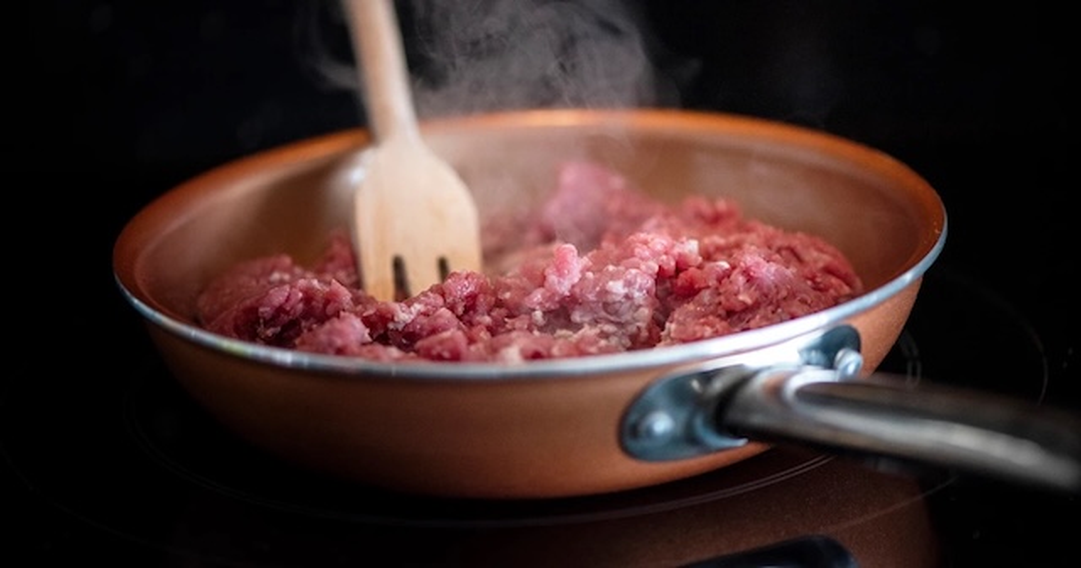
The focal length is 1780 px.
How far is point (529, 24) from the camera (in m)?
0.83
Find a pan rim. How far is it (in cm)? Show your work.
Position in the image: (559, 365)
Edge pixels: (134, 305), (945, 223)
Apparent size = √((945 − 134)² + (305 − 223)²) = 815 px
Actual size ≈ 23.7 cm
Depth = focal length × actual size / apparent size = 1780 × 23.7 / 815 = 51.8 cm
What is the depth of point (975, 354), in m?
0.67
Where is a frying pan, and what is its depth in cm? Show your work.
Position in the image: (586, 394)
Edge pixels: (120, 286), (1073, 421)
Apparent size = √((1073 − 120)² + (421 − 286)²) = 963 px
Actual size ≈ 29.3 cm
Depth = focal length × actual size / apparent size = 1780 × 29.3 / 963 = 54.2 cm
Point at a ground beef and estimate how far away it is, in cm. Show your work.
Position in the image: (548, 284)
Edge pixels: (198, 315), (841, 259)
Apparent size = √((841 − 198)² + (315 − 259)²) = 645 px
Actual size ≈ 21.9 cm
Depth = focal length × actual size / apparent size = 1780 × 21.9 / 645 = 60.4 cm
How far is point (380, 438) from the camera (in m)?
0.53
